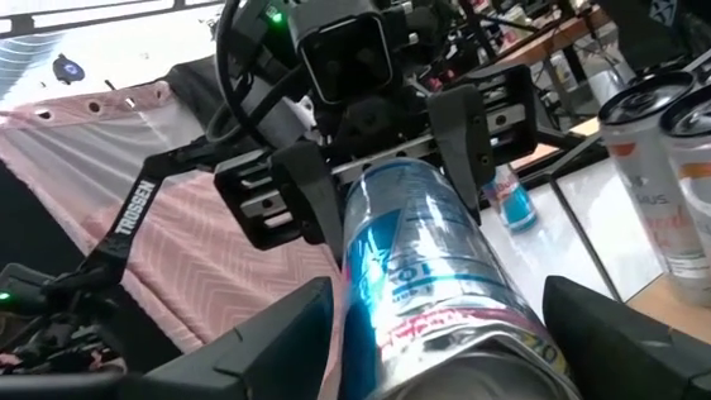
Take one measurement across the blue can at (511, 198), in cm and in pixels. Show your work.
Physical span ≈ 5.0 cm
Edge pixels: (495, 209), (524, 190)
Span in pixels = sqrt((524 - 495)^2 + (209 - 190)^2) = 35 px
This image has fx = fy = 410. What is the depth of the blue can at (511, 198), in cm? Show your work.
Depth = focal length * physical span / span in pixels = 410 * 5.0 / 35 = 58.6 cm
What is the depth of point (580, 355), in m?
0.09
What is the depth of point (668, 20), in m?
0.52
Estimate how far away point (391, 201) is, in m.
0.13
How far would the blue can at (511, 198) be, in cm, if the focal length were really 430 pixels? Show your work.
Depth = focal length * physical span / span in pixels = 430 * 5.0 / 35 = 61.4 cm
